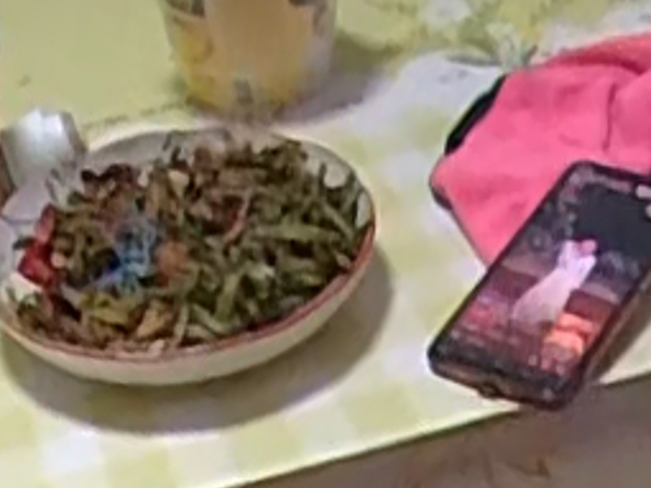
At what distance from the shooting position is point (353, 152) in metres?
0.920

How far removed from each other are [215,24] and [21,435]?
1.079 ft

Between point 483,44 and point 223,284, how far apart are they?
0.355 m

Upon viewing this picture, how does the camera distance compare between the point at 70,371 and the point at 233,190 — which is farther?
the point at 233,190

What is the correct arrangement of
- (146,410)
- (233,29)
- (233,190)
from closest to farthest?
(146,410)
(233,190)
(233,29)

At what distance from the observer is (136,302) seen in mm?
750

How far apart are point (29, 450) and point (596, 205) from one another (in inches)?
12.65

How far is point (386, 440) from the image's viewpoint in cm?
68.8

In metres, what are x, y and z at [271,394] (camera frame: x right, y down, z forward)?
(-0.027, 0.076, 0.732)

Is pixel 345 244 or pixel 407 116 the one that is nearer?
pixel 345 244

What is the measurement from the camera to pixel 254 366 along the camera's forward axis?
70.8 centimetres

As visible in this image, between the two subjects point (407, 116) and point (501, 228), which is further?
point (407, 116)

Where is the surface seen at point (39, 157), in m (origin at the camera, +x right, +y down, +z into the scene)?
(-0.175, -0.053, 0.880)

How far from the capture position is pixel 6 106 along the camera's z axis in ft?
3.258

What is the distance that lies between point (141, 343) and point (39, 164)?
219mm

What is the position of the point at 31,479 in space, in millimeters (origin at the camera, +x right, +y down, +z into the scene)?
(-139, 112, 687)

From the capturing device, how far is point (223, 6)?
91.8 centimetres

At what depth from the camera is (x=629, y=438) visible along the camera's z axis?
73.2 cm

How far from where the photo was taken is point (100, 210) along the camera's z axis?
0.818 m

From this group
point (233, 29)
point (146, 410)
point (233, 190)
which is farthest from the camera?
point (233, 29)

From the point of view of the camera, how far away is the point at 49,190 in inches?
33.03

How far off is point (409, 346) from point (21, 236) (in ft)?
0.758

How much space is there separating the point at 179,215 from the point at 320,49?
0.625ft
